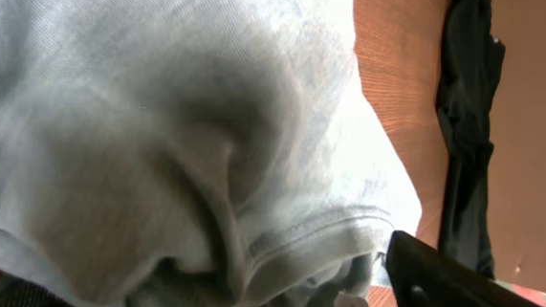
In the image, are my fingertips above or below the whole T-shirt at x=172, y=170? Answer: below
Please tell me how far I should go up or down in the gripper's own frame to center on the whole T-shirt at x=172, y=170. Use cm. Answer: up by 2.3 centimeters
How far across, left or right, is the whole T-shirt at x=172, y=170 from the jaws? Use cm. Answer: left by 2.1 centimeters
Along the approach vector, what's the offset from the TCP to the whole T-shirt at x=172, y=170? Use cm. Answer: ~0.7 centimeters
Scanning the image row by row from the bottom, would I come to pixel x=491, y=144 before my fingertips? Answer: no
